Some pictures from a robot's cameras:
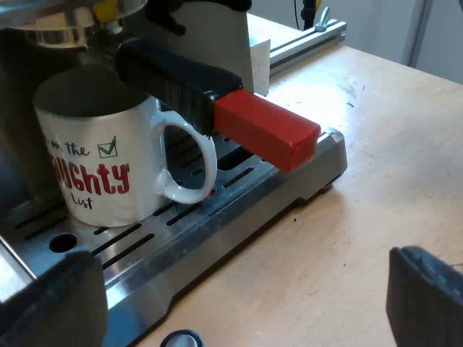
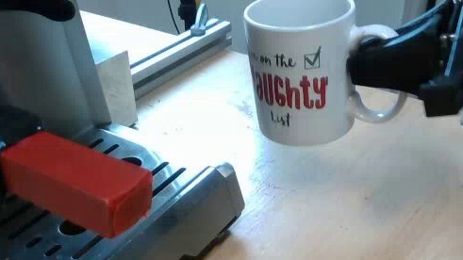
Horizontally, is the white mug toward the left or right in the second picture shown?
right
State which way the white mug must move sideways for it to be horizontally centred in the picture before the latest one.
right
